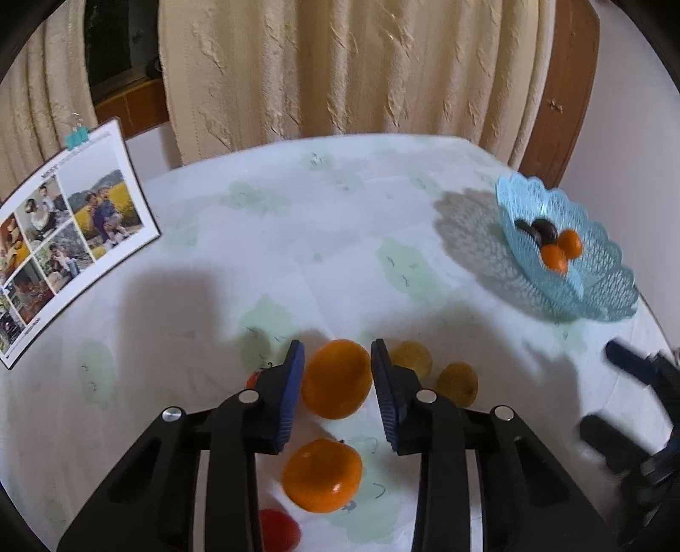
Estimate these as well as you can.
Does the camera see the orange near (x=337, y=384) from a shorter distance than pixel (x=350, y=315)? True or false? true
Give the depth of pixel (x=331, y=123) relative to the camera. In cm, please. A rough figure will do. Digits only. 49
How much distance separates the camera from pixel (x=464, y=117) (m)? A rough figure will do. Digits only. 0.65
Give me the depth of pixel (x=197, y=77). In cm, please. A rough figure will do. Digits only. 34
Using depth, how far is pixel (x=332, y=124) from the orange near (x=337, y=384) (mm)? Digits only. 539
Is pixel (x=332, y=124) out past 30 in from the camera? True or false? false
